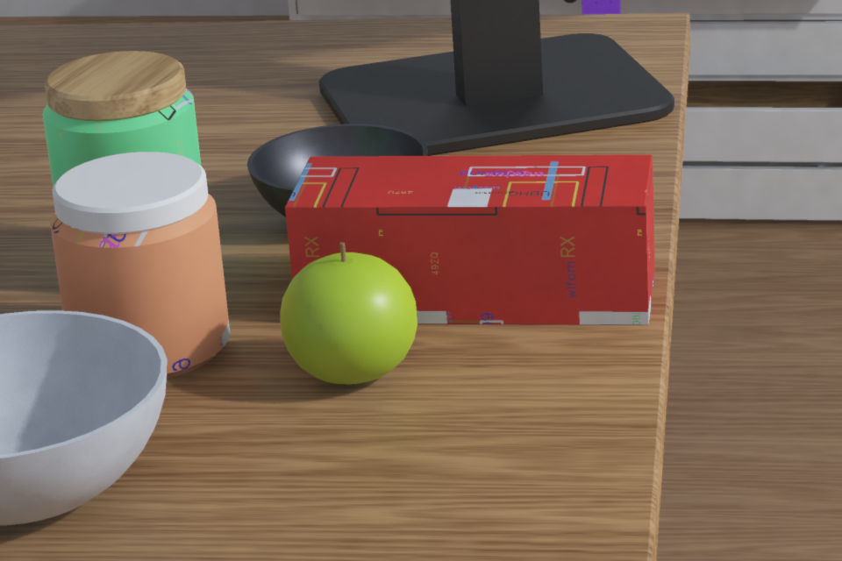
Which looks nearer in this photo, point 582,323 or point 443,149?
point 582,323

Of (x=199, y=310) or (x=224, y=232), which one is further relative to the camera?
(x=224, y=232)

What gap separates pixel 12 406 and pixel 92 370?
0.149 ft

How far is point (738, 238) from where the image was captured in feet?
10.39

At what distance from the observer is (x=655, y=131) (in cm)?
149.7

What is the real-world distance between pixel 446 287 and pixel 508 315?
0.04 meters

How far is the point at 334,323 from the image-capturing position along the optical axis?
3.790 ft

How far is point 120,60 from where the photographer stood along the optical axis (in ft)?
4.32

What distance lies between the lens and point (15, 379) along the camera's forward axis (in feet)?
3.81

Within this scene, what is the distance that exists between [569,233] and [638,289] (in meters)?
0.05

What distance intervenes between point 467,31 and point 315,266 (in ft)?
1.24

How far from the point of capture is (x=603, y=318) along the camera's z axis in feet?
4.06

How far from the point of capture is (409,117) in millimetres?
1520

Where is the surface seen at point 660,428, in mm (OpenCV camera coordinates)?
(120, 74, 1134)

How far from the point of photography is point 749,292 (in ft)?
9.88

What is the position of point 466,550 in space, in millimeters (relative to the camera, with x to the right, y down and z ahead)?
(21, 124, 1037)

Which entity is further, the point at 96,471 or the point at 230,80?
the point at 230,80
